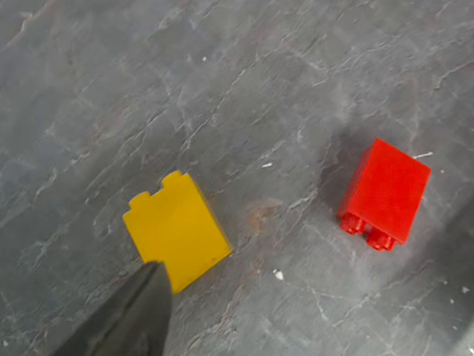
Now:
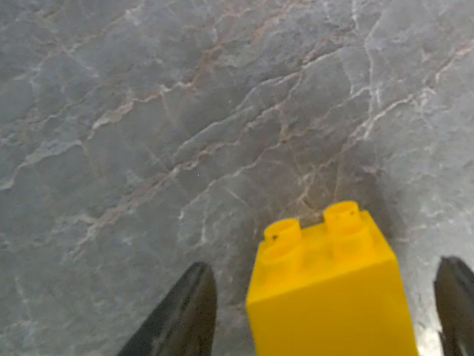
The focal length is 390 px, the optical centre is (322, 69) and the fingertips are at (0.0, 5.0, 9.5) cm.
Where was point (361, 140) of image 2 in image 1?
[186, 150]
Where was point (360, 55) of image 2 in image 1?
[175, 110]
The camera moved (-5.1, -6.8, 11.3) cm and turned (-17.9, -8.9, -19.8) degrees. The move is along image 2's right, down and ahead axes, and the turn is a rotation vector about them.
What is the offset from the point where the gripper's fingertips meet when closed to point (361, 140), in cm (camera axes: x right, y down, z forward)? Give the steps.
Match in image 1: (186, 150)
Lens distortion: small
With the camera's turn undone = (186, 150) rotated by (17.9, 8.9, 19.8) degrees = (252, -10)
Disparity in y = -10 - 140 = -150 px
Pixels from centre = -10 - 69 = -79 px
Depth = (focal length * move down - pixels from centre * move ahead) / disparity = (390 * (-6.8) - (-79) * 11.3) / (-150) = (-2652 - (-892.7)) / (-150) = -1759.3 / (-150) = 11.7 cm
Right of the camera = (x - centre x) * depth / focal length = (361 - 322) * 11.7 / 390 = 1.2 cm
Down from the camera = (y - centre y) * depth / focal length = (140 - 69) * 11.7 / 390 = 2.1 cm
Offset = (right, down, depth) - fingertips = (1.2, 2.1, 11.7) - (0.0, 5.0, 9.5) = (1.2, -2.9, 2.2) cm
Is that point where the fingertips would close? no
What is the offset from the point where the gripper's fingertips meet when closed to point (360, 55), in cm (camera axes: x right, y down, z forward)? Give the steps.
Match in image 1: (175, 110)
Lens distortion: small
With the camera's turn undone = (175, 110) rotated by (17.9, 8.9, 19.8) degrees = (252, -52)
Disparity in x = 252 - 360 = -108 px
Pixels from centre = 252 - 322 = -70 px
Depth = (focal length * move right - pixels from centre * move ahead) / disparity = (390 * (-5.1) - (-70) * 11.3) / (-108) = (-1989 - (-791)) / (-108) = -1198 / (-108) = 11.1 cm
Right of the camera = (x - centre x) * depth / focal length = (360 - 322) * 11.1 / 390 = 1.1 cm
Down from the camera = (y - centre y) * depth / focal length = (55 - 69) * 11.1 / 390 = -0.4 cm
Offset = (right, down, depth) - fingertips = (1.1, -0.4, 11.1) - (0.0, 5.0, 9.5) = (1.1, -5.4, 1.6) cm
Is that point where the fingertips would close? no
